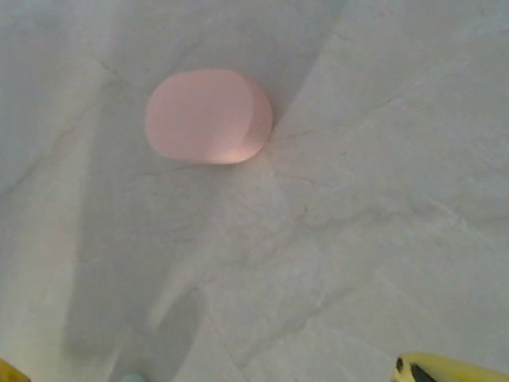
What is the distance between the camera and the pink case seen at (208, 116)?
21.5 centimeters.

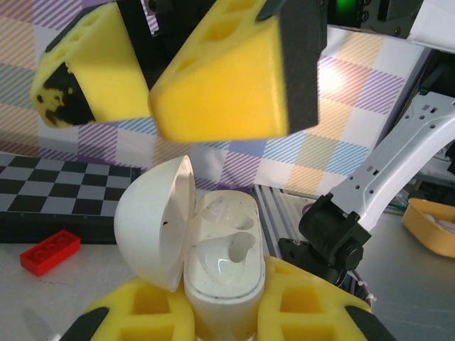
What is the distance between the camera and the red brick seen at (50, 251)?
36.2 centimeters.

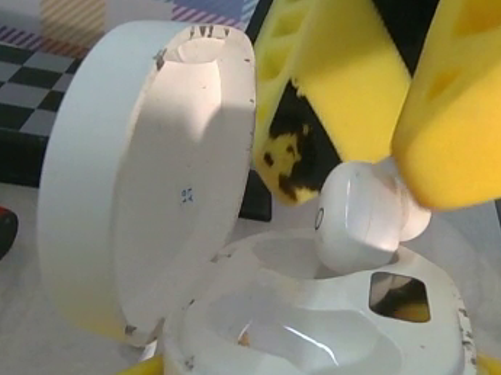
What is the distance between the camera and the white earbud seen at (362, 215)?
8.7 centimeters.

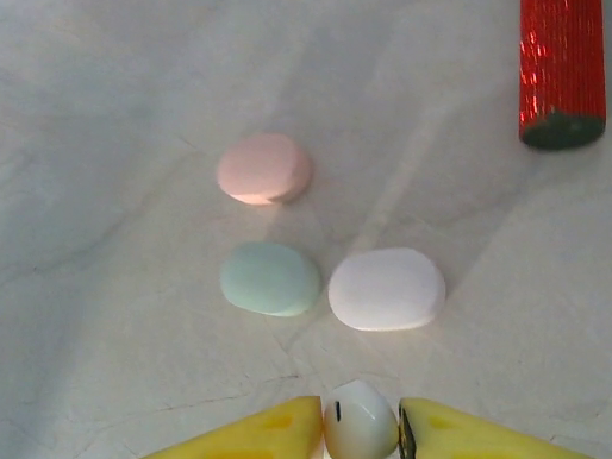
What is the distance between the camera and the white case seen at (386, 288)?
23.4 centimeters.

